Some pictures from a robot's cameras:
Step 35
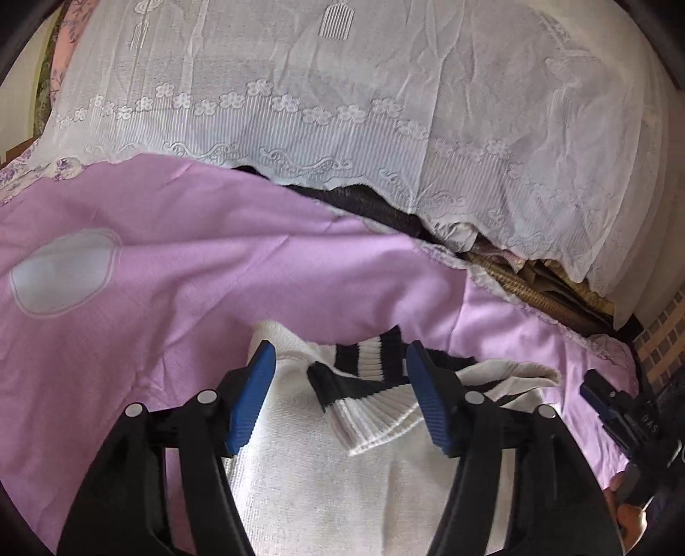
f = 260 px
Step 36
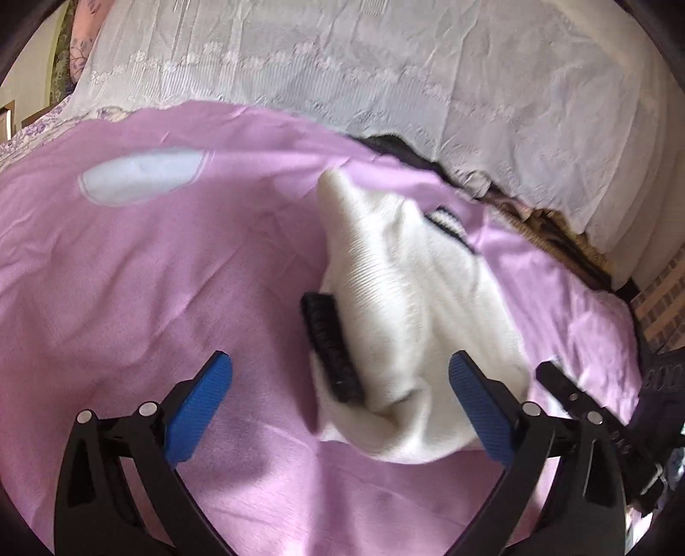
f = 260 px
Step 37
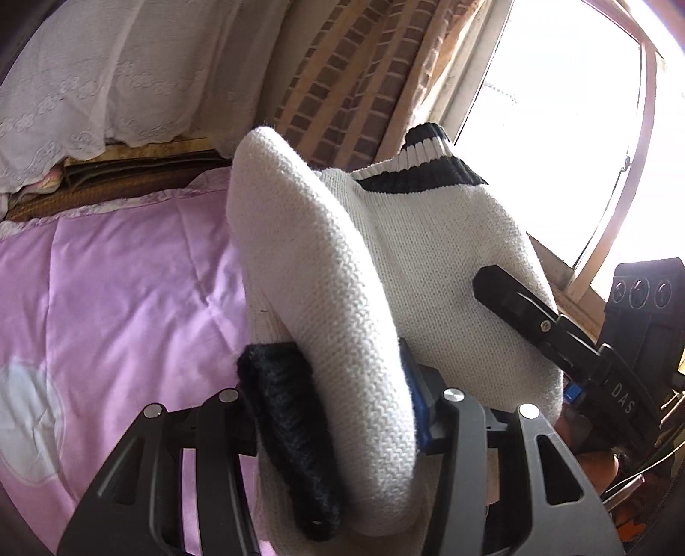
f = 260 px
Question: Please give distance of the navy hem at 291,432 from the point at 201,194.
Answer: 54.6 cm

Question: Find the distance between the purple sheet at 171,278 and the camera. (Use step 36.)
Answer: 14.5 cm

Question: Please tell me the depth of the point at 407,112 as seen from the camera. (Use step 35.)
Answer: 38.2 cm

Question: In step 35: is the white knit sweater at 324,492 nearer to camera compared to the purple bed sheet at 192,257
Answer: Yes

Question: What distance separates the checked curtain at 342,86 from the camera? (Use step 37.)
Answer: 47.7 cm

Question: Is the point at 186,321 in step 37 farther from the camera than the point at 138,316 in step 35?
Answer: Yes

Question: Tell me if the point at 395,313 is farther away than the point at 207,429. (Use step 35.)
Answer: Yes

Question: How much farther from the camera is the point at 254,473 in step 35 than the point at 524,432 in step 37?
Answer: 6.3 cm

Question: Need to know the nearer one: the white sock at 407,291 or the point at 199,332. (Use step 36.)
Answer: The point at 199,332

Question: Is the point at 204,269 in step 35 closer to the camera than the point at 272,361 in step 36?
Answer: No

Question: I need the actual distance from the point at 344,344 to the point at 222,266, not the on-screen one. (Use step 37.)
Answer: 38.0 cm

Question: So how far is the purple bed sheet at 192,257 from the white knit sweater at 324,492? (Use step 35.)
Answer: 22.1 cm

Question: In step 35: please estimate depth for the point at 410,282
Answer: 33.9 cm

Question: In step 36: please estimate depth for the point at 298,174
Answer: 27.4 cm

